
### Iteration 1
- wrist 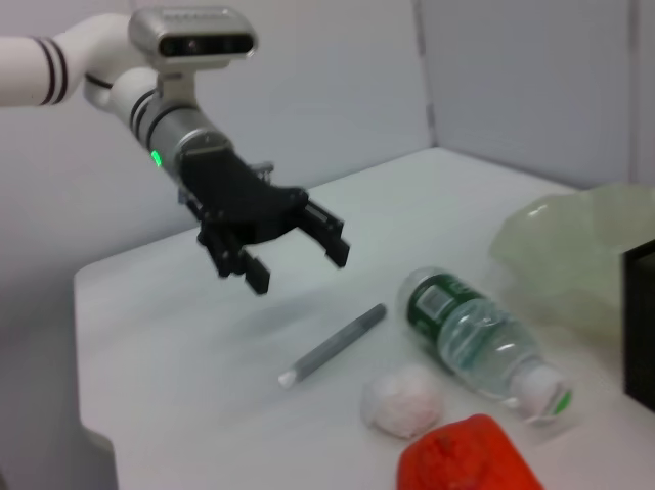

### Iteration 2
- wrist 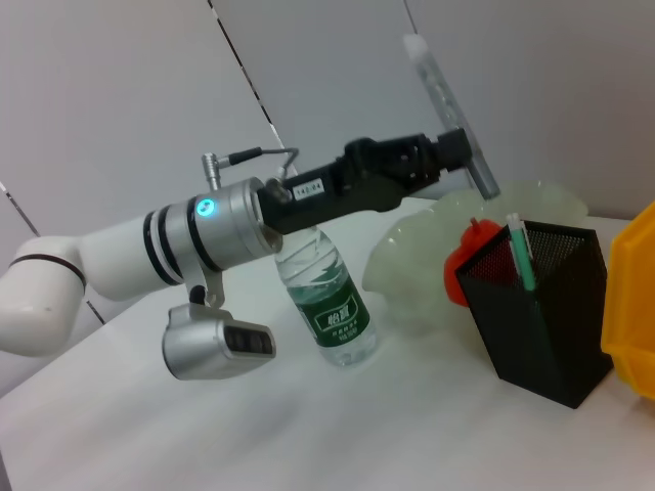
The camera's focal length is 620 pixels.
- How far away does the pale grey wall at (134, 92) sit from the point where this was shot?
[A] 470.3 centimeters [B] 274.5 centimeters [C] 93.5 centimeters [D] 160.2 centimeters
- C
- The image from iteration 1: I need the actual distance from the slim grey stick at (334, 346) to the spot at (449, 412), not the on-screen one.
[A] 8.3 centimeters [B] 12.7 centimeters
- B
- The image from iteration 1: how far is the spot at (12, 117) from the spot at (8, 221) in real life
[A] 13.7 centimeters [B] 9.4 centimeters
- A
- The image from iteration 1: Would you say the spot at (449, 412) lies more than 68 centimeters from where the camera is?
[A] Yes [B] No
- B
